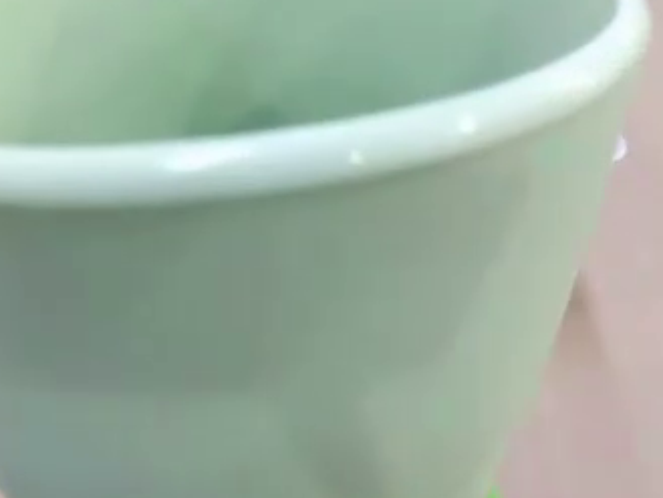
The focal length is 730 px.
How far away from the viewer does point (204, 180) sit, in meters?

0.046 meters.

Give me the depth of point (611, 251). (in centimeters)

28.2 centimeters.

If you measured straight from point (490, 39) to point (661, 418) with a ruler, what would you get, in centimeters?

16.8 centimeters.

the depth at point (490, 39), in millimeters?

95 millimeters.

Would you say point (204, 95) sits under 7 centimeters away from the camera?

No.

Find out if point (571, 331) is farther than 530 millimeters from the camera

No.

